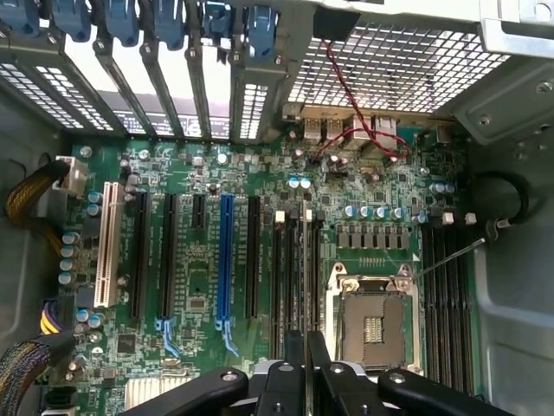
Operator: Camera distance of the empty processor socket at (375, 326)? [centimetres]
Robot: 26.6 cm
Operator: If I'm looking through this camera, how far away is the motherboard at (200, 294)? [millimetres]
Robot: 251 mm
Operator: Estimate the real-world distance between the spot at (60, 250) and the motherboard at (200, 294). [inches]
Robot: 4.1 in
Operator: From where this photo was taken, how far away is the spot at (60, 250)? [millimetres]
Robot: 240 mm
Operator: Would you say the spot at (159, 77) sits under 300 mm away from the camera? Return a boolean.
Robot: true
